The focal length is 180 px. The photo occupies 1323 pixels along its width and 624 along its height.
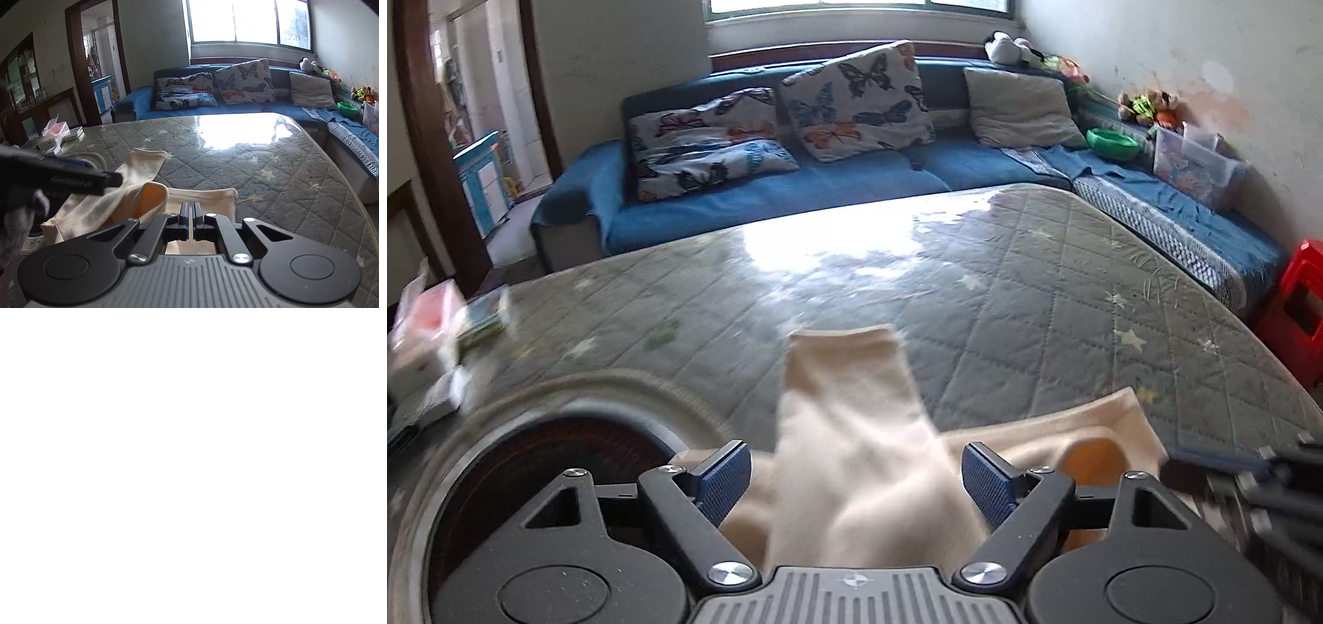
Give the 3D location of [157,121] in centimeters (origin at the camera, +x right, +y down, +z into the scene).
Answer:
(-10.0, -13.3, 52.8)

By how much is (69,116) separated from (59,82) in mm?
581

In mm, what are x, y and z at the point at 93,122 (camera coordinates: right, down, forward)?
(-1496, -654, 2398)

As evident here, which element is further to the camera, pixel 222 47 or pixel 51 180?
pixel 222 47

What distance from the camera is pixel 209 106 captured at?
162.0 cm

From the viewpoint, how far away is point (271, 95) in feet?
5.386

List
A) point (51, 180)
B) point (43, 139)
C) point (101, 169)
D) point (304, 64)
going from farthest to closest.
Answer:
point (304, 64) > point (43, 139) > point (101, 169) > point (51, 180)

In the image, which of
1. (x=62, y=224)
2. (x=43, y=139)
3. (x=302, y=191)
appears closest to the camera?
(x=62, y=224)

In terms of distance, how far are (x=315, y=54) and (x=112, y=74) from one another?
173.77 inches

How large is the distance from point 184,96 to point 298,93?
1.290m

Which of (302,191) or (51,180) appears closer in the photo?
(51,180)

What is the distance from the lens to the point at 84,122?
7.646ft

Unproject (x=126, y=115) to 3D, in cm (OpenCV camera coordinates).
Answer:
(-51.4, -39.5, 132.9)

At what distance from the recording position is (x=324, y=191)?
22.7 centimetres

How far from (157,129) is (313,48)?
10.438 feet

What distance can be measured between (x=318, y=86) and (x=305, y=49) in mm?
1169

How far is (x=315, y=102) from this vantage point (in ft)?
4.848

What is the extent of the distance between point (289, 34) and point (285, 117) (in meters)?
2.753

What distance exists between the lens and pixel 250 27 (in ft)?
6.486

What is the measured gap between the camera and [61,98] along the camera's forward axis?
71.42 inches

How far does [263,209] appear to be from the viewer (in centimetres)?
22.4

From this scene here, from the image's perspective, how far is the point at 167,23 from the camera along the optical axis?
60.20 inches

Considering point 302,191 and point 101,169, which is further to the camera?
point 101,169
